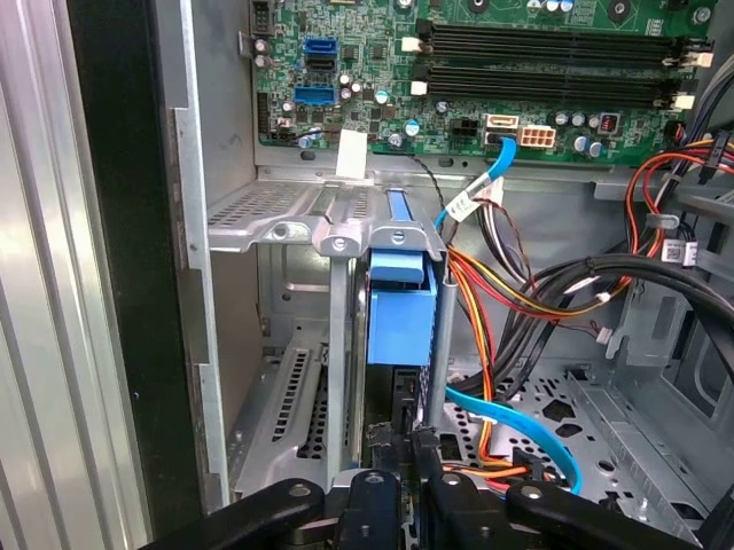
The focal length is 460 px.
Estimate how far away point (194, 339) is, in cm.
14.2
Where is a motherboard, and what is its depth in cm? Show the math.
Position in the image: (587, 80)
Opposite edges: (255, 83), (695, 83)
Size in the image = 695 − 255 = 440 px
Physical size ≈ 24.0 cm
Distance = focal length × physical size ÷ size in the image = 460 × 24.0 ÷ 440 = 25.1 cm
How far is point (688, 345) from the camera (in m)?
0.312
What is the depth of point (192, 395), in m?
0.146
